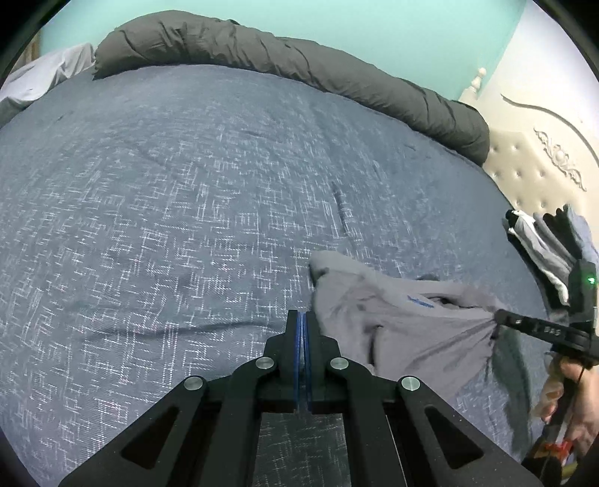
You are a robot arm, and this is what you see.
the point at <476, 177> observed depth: 72.6 cm
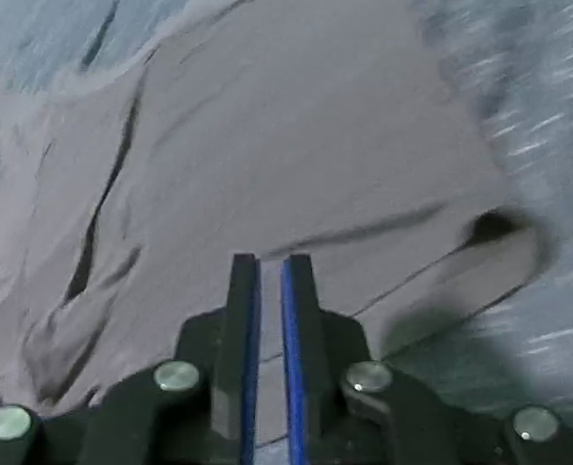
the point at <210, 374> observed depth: 8.9 cm
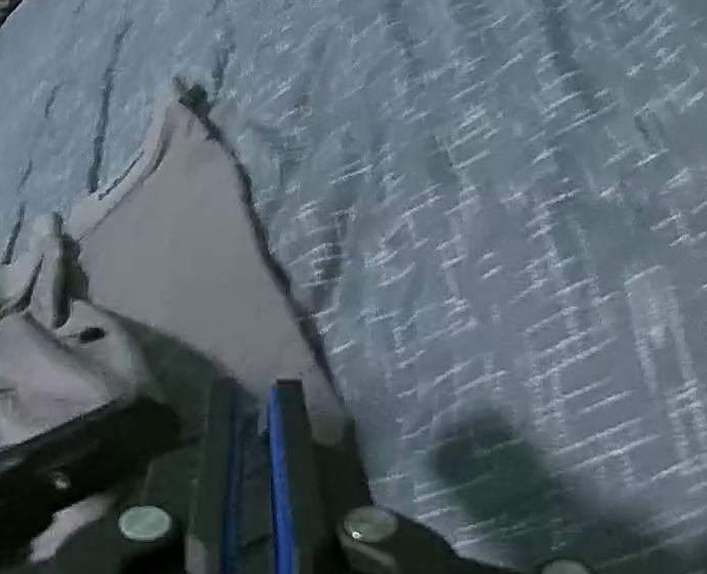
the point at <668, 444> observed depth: 11.9 cm
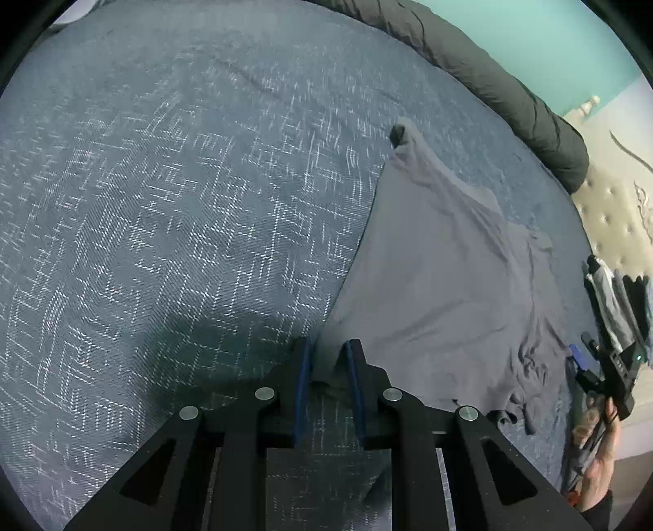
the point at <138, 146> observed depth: 10.7 cm
